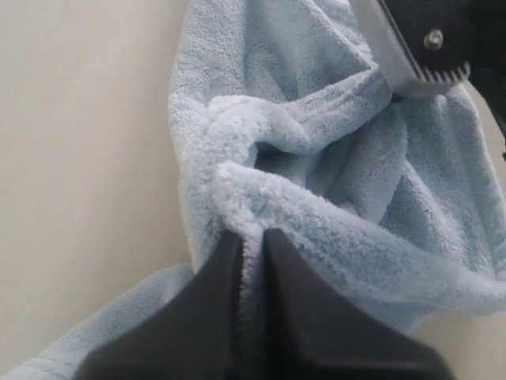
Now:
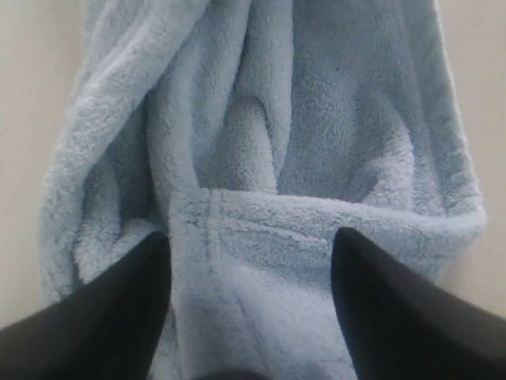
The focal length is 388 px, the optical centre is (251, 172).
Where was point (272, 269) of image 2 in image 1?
hidden
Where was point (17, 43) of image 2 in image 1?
[125, 71]
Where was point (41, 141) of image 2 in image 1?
[133, 157]
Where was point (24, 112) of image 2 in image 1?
[123, 130]
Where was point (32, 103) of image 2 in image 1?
[130, 124]
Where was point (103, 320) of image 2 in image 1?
on the gripper
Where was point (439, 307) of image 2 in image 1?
on the gripper
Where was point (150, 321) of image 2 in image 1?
on the gripper
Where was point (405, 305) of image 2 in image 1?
on the gripper
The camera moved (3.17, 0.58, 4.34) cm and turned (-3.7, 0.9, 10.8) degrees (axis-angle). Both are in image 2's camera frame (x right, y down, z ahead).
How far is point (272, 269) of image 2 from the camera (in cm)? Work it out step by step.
In image 1: hidden, so can't triangulate
Estimated depth ≈ 16.6 cm
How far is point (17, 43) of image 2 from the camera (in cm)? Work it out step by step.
In image 1: (125, 71)
Lens distortion: small
Without the rotation = (125, 71) rotated by (3.7, -0.9, -10.8) degrees = (97, 70)
Disparity in x = 97 - 17 = 80 px
Pixels from centre = 97 - 251 = -154 px
Depth = (focal length · move right - pixels from centre · move ahead) / disparity = (388 · 3.17 - (-154) · 4.34) / 80 = (1229.96 - (-668.36)) / 80 = 1898.32 / 80 = 23.7 cm
